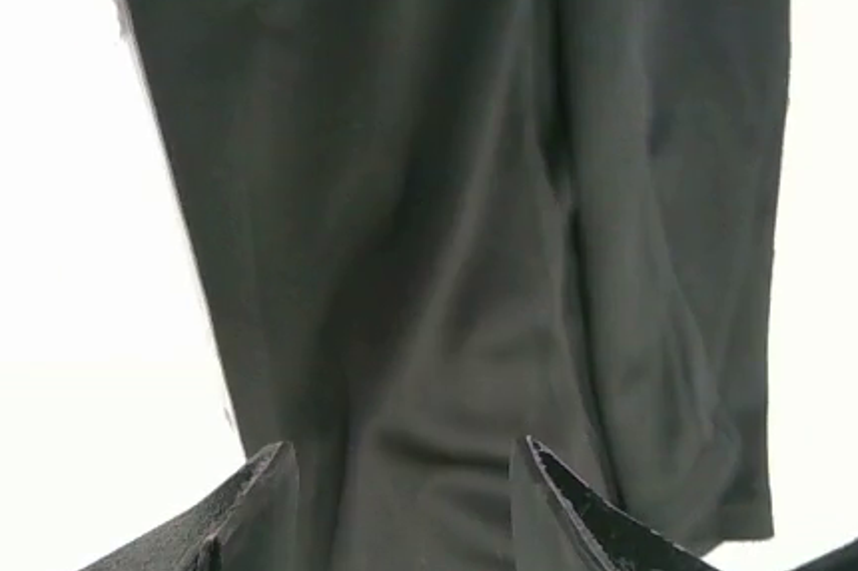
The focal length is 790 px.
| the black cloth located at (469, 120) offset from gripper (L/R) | 1.9 cm to the right |
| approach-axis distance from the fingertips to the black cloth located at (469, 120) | 10.9 cm |
